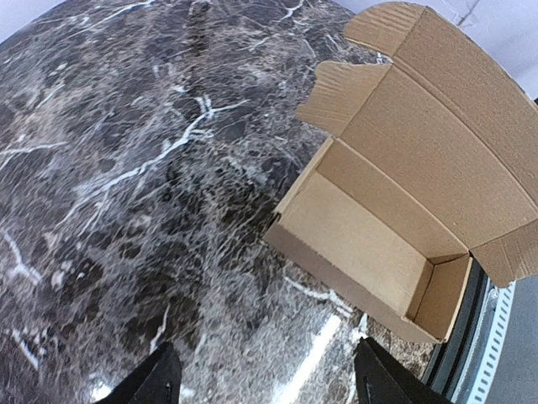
the cardboard @ (x=421, y=183) lateral side relative to the gripper: Right.
remaining end effector advance to the cardboard @ (x=421, y=183): 140 millimeters.
Aim at the cardboard @ (x=421, y=183) image vertical direction: Up.
